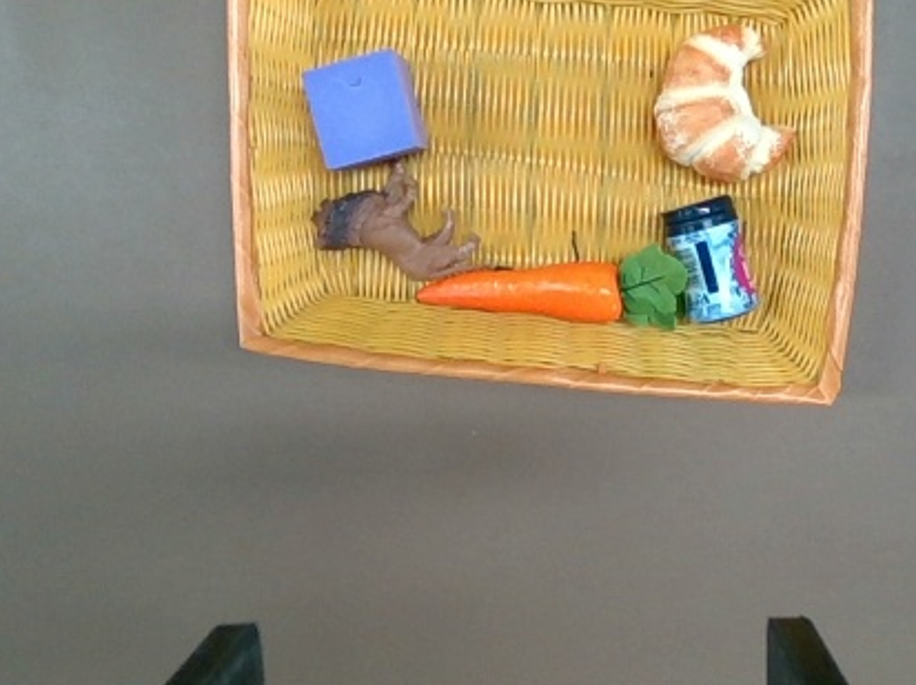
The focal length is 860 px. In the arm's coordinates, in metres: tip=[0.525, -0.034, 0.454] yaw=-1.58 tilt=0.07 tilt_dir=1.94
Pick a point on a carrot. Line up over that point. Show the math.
Carrot: pixel (573, 289)
Going straight down, the gripper lands at: (595, 318)
Offset right in the picture ≈ -0.015 m
Offset up in the picture ≈ 0.020 m
Picture right, in the arm's axes = (cos(yaw), sin(yaw)) = (cos(-1.58), sin(-1.58)) = (-0.009, -1.000)
Picture up, in the arm's axes = (-sin(yaw), cos(yaw)) = (1.000, -0.009)
Move = offset right · picture right + offset up · picture up = -0.015 · (-0.009, -1.000) + 0.020 · (1.000, -0.009) = (0.020, 0.015) m
New position = tip + move = (0.525, -0.034) + (0.020, 0.015) = (0.545, -0.019) m
Distance to move = √(0.020² + 0.015²) = 0.025 m
Lined up to begin with (within 0.02 m)? 0.025 ≥ 0.02, so no
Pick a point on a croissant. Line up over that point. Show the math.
Croissant: pixel (710, 129)
Going straight down, the gripper lands at: (595, 318)
Offset right in the picture ≈ 0.076 m
Offset up in the picture ≈ 0.124 m
Picture right, in the arm's axes = (cos(yaw), sin(yaw)) = (cos(-1.58), sin(-1.58)) = (-0.009, -1.000)
Picture up, in the arm's axes = (-sin(yaw), cos(yaw)) = (1.000, -0.009)
Move = offset right · picture right + offset up · picture up = 0.076 · (-0.009, -1.000) + 0.124 · (1.000, -0.009) = (0.123, -0.077) m
New position = tip + move = (0.525, -0.034) + (0.123, -0.077) = (0.648, -0.111) m
Distance to move = √(0.123² + (-0.077)²) = 0.145 m
Lined up to begin with (within 0.02 m)? 0.145 ≥ 0.02, so no
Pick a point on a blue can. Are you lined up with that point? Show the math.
Blue can: pixel (706, 233)
Going straight down, the gripper lands at: (595, 318)
Offset right in the picture ≈ 0.073 m
Offset up in the picture ≈ 0.057 m
Picture right, in the arm's axes = (cos(yaw), sin(yaw)) = (cos(-1.58), sin(-1.58)) = (-0.009, -1.000)
Picture up, in the arm's axes = (-sin(yaw), cos(yaw)) = (1.000, -0.009)
Move = offset right · picture right + offset up · picture up = 0.073 · (-0.009, -1.000) + 0.057 · (1.000, -0.009) = (0.056, -0.074) m
New position = tip + move = (0.525, -0.034) + (0.056, -0.074) = (0.581, -0.108) m
Distance to move = √(0.056² + (-0.074)²) = 0.093 m
Lined up (within 0.02 m)? 0.093 ≥ 0.02, so no
